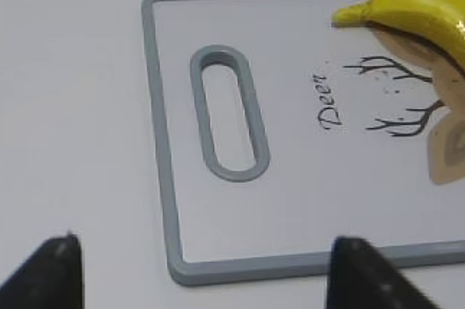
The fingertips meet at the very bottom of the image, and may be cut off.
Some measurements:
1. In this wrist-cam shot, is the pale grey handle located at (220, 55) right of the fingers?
Yes.
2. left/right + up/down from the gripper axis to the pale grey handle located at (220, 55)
1.7 centimeters right, 6.6 centimeters down.
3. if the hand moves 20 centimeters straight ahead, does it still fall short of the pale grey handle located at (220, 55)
Yes.
